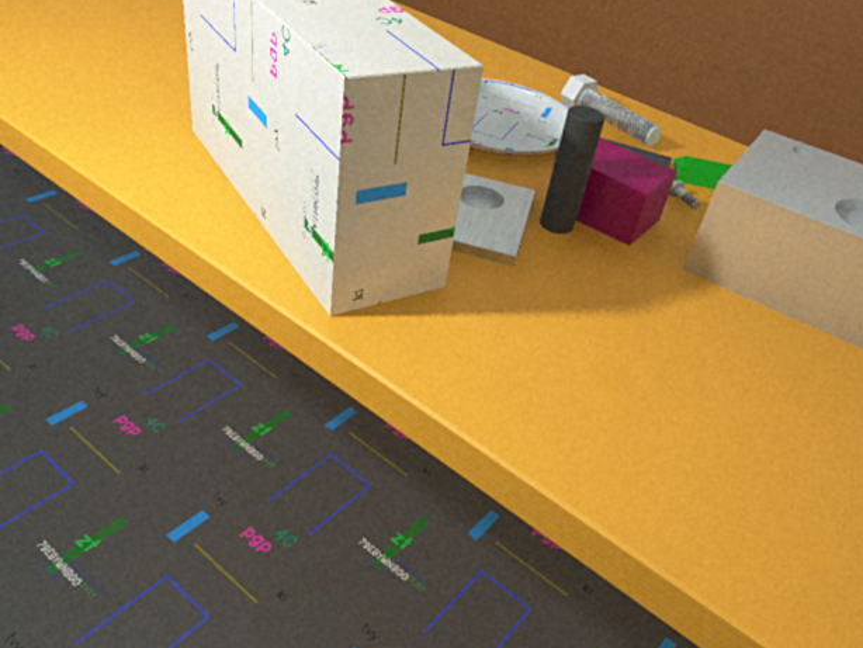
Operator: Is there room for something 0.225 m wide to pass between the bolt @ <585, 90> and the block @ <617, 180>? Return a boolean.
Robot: false
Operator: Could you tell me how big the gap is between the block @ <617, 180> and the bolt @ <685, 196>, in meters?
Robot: approx. 0.037 m
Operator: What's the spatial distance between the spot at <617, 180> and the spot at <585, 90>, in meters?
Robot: approx. 0.223 m
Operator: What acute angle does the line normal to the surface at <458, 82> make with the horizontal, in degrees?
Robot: approx. 0 deg
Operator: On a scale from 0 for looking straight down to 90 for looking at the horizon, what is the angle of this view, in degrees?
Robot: approx. 51 deg
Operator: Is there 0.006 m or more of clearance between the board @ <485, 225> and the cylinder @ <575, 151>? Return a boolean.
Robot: true
